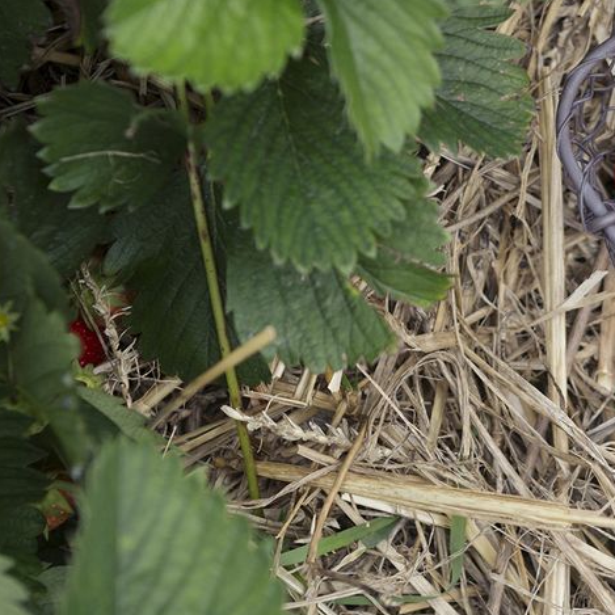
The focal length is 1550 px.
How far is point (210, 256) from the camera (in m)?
0.374
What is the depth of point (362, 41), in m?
0.308
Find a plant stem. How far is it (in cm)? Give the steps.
Pixel: (218, 316)
Edge pixels: (192, 125), (255, 495)
Size in the image = √((255 - 192)² + (495 - 125)²) = 375 px
Real size ≈ 9.2 cm
Depth = focal length × real size / size in the image = 1550 × 9.2 / 375 = 38.0 cm
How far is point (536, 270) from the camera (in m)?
0.469
